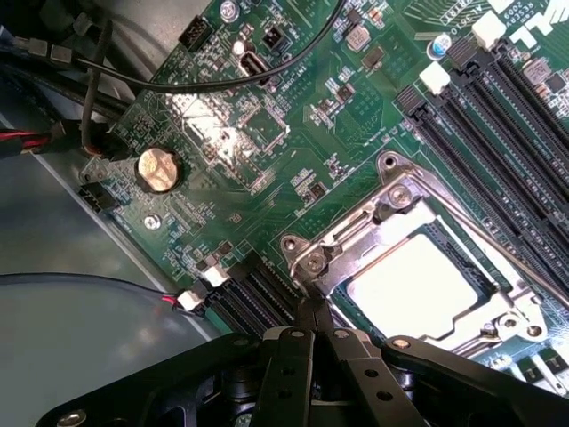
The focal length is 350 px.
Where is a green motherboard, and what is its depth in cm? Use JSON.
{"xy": [268, 151], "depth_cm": 15.4}
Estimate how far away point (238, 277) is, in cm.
15.1
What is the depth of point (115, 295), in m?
0.155
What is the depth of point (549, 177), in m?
0.131
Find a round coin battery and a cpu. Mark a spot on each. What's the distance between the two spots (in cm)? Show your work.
Round coin battery: at (157, 170), depth ≈ 16.2 cm
Cpu: at (417, 286), depth ≈ 14.7 cm
Offset in the image plane ≈ 12.6 cm
Depth offset = 16.2 - 14.7 = 1.5 cm
Straight-line distance = sqrt(offset in the image plane^2 + depth offset^2) = sqrt(12.6^2 + 1.5^2) = 12.7 cm
